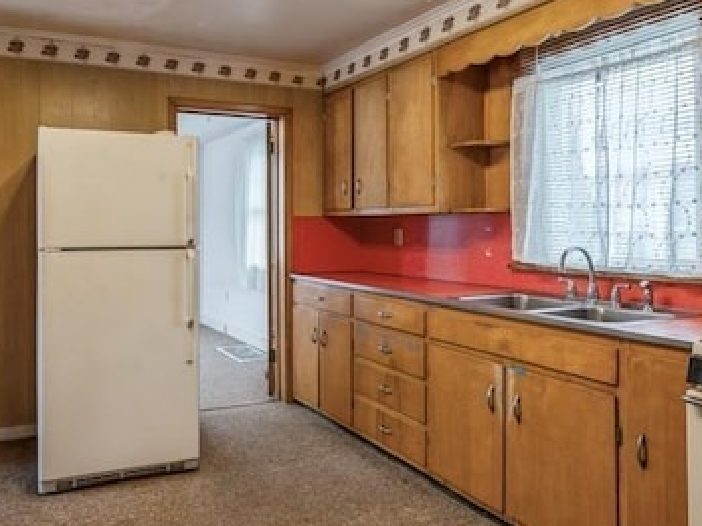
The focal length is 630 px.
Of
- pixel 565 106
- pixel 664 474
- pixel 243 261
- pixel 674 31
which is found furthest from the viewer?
pixel 243 261

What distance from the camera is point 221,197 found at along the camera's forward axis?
7505 mm

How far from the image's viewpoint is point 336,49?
406 centimetres

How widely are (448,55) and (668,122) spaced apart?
1.13m

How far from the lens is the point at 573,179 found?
3.07 meters

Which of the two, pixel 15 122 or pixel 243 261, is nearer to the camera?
pixel 15 122

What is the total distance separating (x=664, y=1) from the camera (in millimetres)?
2512

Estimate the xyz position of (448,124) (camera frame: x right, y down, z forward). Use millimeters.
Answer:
(494, -737, 3417)

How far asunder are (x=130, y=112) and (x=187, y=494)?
2.27 m

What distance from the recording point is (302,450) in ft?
11.5

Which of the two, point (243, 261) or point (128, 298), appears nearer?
point (128, 298)

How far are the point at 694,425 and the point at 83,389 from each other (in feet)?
7.91

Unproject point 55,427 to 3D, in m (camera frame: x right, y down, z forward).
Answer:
(-1.38, 0.77, 2.80)

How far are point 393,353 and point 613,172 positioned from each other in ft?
4.29

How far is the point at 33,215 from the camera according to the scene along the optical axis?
137 inches

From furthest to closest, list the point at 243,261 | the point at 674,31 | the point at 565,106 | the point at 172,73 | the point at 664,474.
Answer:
1. the point at 243,261
2. the point at 172,73
3. the point at 565,106
4. the point at 674,31
5. the point at 664,474

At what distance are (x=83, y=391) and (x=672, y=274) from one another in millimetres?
2577

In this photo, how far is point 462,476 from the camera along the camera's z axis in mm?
2882

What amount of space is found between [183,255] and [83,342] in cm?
63

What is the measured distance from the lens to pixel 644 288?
278 centimetres

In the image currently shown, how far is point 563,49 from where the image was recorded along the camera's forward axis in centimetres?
303

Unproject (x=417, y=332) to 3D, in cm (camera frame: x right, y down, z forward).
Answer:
(30, 33, 311)
